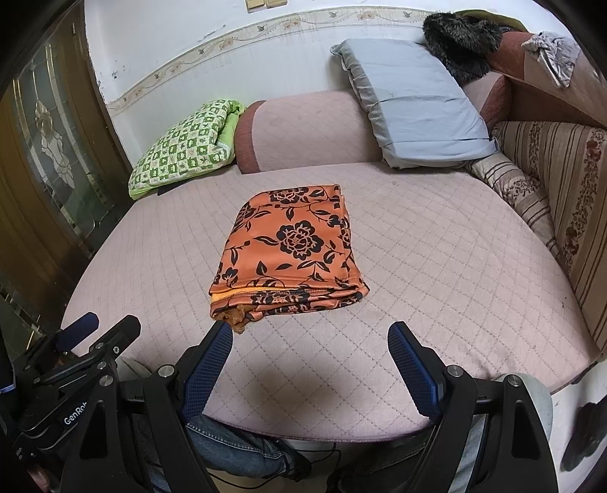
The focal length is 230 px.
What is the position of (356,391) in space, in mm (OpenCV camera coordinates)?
(60, 163, 247)

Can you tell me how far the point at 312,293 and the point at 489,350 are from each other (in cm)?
27.0

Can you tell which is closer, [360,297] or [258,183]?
[360,297]

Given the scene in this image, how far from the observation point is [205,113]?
2.281 ft

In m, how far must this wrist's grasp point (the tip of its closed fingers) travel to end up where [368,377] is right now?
0.185

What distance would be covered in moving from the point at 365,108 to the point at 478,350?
639mm

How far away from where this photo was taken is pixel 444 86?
0.453 m

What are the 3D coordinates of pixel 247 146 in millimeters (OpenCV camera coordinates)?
(-193, -367, 691)

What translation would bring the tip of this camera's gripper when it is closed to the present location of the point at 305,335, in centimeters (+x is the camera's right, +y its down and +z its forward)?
(-0.2, 7.0, 17.9)

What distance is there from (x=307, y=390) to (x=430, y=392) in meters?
0.227

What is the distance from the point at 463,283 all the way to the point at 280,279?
289 millimetres

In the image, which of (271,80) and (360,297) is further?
(271,80)

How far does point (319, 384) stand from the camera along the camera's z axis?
26.0 centimetres

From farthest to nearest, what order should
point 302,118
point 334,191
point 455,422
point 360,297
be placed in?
point 302,118, point 334,191, point 360,297, point 455,422

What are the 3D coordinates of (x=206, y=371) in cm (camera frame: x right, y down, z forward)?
(-4.3, 4.8, 8.5)

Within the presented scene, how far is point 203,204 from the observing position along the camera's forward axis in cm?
61.5

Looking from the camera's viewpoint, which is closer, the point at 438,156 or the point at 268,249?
the point at 268,249

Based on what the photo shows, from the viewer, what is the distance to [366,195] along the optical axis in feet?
1.725

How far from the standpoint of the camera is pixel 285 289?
12.60 inches

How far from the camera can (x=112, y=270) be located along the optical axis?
512 millimetres

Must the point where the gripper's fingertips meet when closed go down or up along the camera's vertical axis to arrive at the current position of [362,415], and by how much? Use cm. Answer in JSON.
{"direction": "down", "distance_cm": 15.1}

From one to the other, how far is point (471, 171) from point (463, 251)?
350 mm

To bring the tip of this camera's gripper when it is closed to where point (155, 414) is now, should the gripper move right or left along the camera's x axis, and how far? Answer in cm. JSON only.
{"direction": "left", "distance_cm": 5.0}

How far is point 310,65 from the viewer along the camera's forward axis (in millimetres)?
657

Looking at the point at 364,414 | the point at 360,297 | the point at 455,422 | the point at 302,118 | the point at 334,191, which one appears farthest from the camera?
the point at 302,118

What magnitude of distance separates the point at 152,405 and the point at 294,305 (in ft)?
0.900

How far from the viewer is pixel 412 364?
8.6cm
